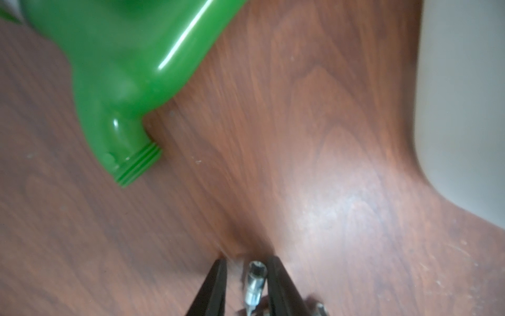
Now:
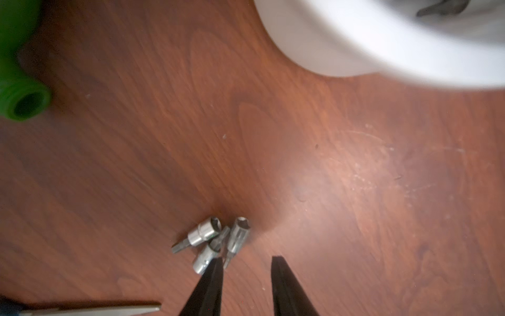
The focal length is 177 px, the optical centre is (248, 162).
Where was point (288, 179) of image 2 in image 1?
[375, 276]
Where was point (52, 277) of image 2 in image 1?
out of view
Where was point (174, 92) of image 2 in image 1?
[292, 177]
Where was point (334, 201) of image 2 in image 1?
[409, 301]
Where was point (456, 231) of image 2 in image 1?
out of view
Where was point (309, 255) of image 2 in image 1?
out of view
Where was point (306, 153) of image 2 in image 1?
[399, 255]
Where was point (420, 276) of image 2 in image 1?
out of view
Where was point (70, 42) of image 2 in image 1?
[199, 107]
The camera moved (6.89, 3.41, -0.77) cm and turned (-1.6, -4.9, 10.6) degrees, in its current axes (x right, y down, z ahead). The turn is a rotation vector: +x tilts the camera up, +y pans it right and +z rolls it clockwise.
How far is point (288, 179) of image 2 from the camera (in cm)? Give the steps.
Same point in image 1: (375, 276)
Lens distortion: small, but non-square pixels can throw off triangulation
Estimated depth ≈ 10.5 cm
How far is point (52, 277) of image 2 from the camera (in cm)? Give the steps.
Same point in image 1: out of view, so can't triangulate
Estimated depth ≈ 12.6 cm
